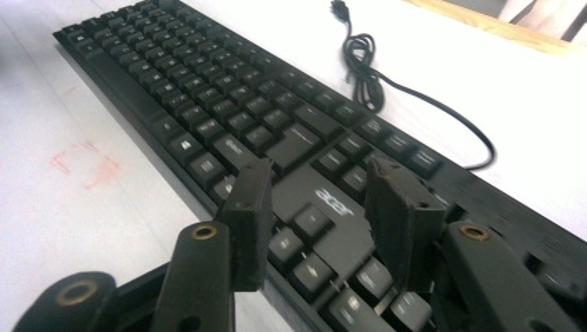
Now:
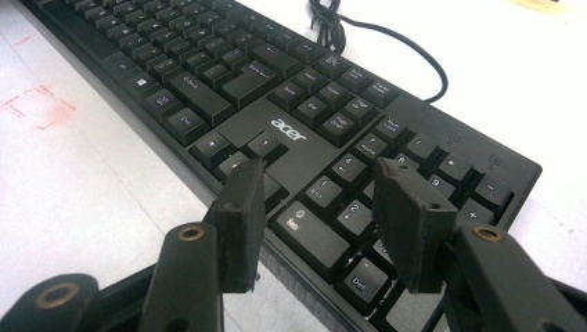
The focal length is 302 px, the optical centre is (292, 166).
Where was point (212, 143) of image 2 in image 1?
hidden
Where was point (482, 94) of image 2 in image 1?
[525, 156]
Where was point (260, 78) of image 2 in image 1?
[303, 143]
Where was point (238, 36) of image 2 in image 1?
[278, 95]
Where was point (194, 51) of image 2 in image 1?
[235, 111]
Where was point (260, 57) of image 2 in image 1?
[302, 119]
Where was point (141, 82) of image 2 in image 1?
[185, 144]
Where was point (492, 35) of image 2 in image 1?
[529, 88]
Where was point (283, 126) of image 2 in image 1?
[328, 198]
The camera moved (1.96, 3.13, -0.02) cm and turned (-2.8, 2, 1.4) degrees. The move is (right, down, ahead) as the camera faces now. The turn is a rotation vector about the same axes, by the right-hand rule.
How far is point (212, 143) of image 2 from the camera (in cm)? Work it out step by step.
Match in image 1: hidden, so can't triangulate
Depth by eye ~ 15.8 cm
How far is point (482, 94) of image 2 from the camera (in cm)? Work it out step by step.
Match in image 1: (525, 156)
Lens distortion: small
Corrected for the turn = (525, 156) rotated by (2.8, -2, -1.4) degrees = (509, 136)
Parallax in y = 136 - 94 = 42 px
Pixels from centre = 136 - 166 = -30 px
Depth = (focal length * move down - pixels from centre * move ahead) / parallax = (302 * 3.13 - (-30) * (-0.02)) / 42 = (945.26 - 0.6) / 42 = 944.66 / 42 = 22.5 cm
